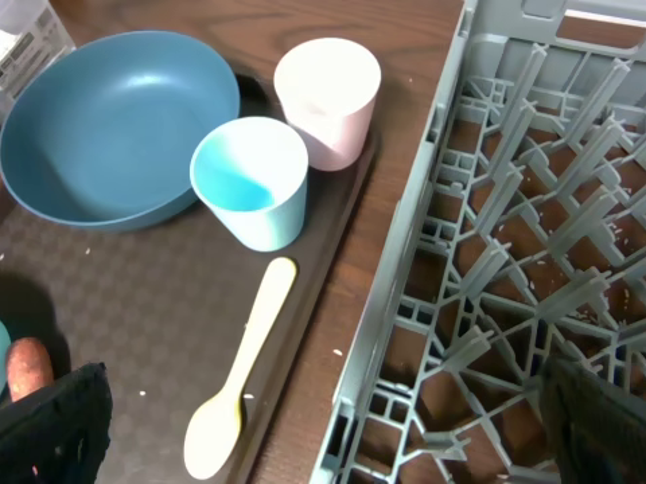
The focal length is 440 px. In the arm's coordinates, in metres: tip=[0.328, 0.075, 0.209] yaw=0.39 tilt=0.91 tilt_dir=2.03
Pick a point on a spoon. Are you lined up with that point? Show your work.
Spoon: at (217, 418)
Going straight down, the gripper lands at: (337, 434)
Offset right in the image ≈ -0.083 m
Offset up in the image ≈ 0.014 m
Image right, in the arm's axes = (cos(yaw), sin(yaw)) = (cos(0.39), sin(0.39)) = (0.925, 0.380)
Image up, in the arm's axes = (-sin(yaw), cos(yaw)) = (-0.380, 0.925)
Move = offset right * image right + offset up * image up = -0.083 * (0.925, 0.380) + 0.014 * (-0.380, 0.925) = (-0.082, -0.019) m
New position = tip + move = (0.328, 0.075) + (-0.082, -0.019) = (0.246, 0.056) m
Length of the move = sqrt((-0.082)^2 + (-0.019)^2) = 0.084 m
Lined up (within 0.02 m)? 0.084 >= 0.02, so no
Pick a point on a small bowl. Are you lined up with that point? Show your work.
Small bowl: at (112, 118)
Going straight down, the gripper lands at: (337, 434)
Offset right in the image ≈ -0.213 m
Offset up in the image ≈ 0.277 m
Image right, in the arm's axes = (cos(yaw), sin(yaw)) = (cos(0.39), sin(0.39)) = (0.925, 0.380)
Image up, in the arm's axes = (-sin(yaw), cos(yaw)) = (-0.380, 0.925)
Move = offset right * image right + offset up * image up = -0.213 * (0.925, 0.380) + 0.277 * (-0.380, 0.925) = (-0.302, 0.175) m
New position = tip + move = (0.328, 0.075) + (-0.302, 0.175) = (0.026, 0.250) m
Length of the move = sqrt((-0.302)^2 + 0.175^2) = 0.349 m
Lined up (within 0.02 m)? 0.349 >= 0.02, so no
